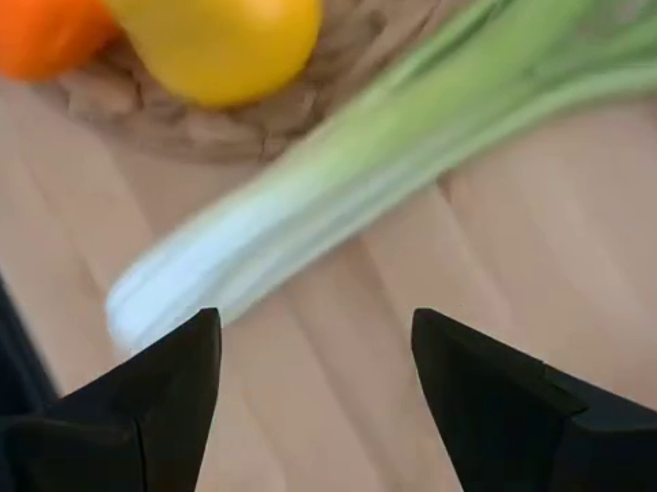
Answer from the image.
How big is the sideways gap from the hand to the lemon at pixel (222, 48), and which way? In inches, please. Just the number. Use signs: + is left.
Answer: +1.3
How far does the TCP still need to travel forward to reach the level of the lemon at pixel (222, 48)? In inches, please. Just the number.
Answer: 3.3
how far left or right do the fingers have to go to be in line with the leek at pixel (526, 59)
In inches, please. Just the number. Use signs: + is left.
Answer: -3.1
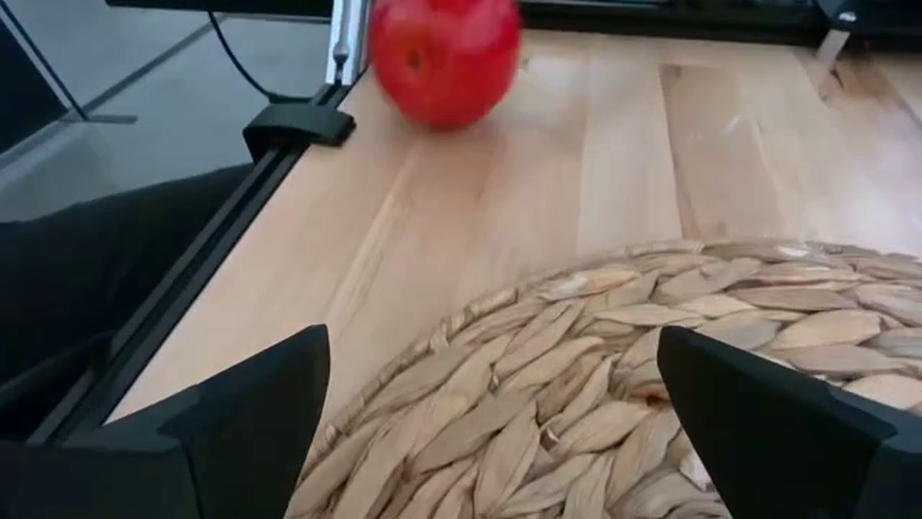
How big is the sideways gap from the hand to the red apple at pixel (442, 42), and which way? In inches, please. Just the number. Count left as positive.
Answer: +0.7
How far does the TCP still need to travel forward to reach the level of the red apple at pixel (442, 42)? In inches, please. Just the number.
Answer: 5.8
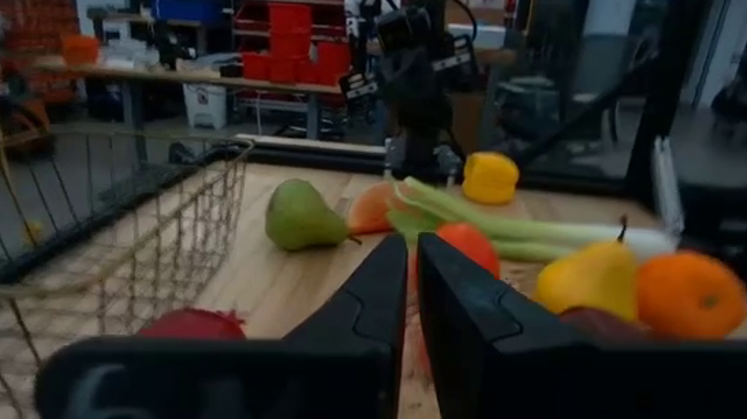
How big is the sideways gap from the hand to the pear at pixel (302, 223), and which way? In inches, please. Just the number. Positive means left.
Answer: +3.6
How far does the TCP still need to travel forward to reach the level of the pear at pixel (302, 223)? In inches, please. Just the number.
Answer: 13.1
